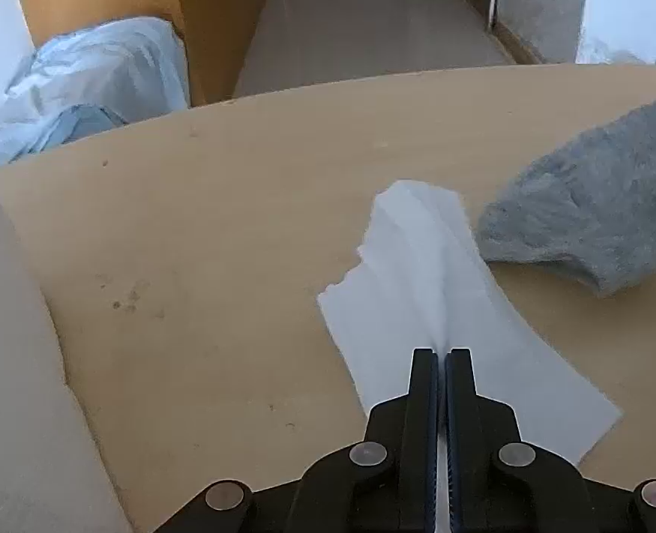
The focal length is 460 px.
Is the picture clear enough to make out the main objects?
Yes, the main objects are easy to make out, though the image is a little soft.
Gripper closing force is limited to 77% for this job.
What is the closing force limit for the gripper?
77%
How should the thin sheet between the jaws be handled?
Grip it gently and move it slowly so it doesn't tear.
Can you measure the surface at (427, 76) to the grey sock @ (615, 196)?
19.5 cm
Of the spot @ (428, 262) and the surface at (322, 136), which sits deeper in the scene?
the surface at (322, 136)
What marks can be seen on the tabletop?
Small dark spots and stains
